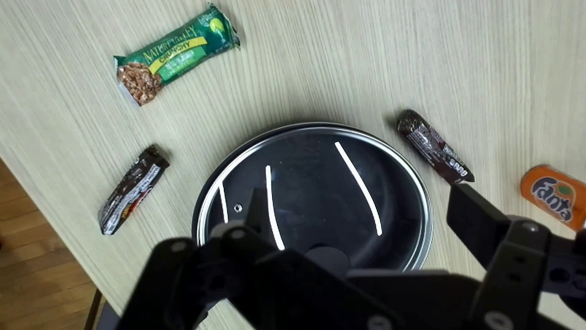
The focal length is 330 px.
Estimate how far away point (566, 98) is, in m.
0.437
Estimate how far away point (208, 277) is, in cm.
10.3
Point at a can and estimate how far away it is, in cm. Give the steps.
Position in the image: (552, 189)
Edges: (546, 212), (570, 176)
Apparent span = √((570 − 546)² + (212 − 176)²) = 43 px
True span ≈ 5.3 cm
Depth = focal length × true span / apparent span = 330 × 5.3 / 43 = 40.7 cm
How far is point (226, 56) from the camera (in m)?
0.369
